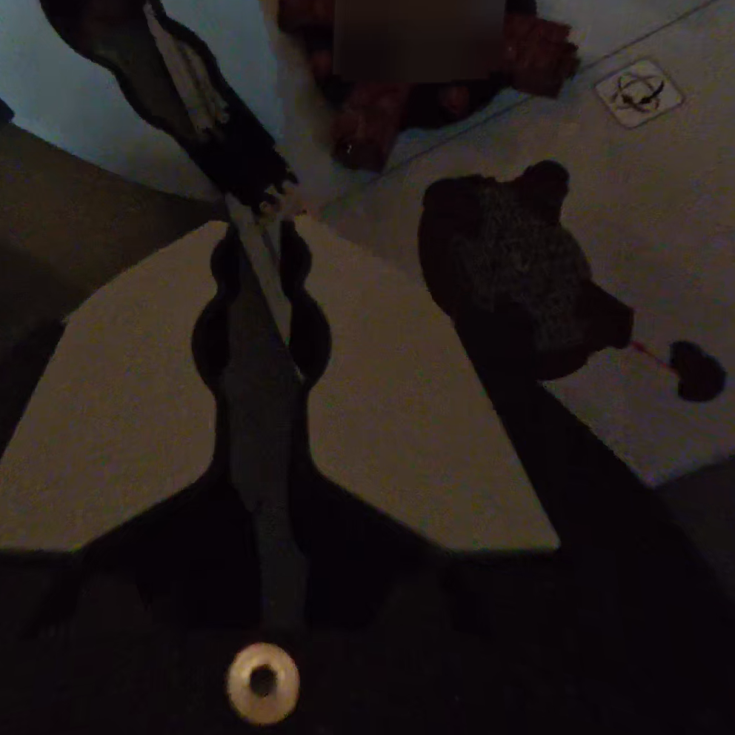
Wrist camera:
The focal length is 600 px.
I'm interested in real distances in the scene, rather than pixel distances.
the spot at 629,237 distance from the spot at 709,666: 4.4 inches
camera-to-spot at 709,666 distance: 2.6 inches
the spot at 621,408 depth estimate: 5.9 inches
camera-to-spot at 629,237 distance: 6.1 inches
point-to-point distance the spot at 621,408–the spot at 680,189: 2.2 inches
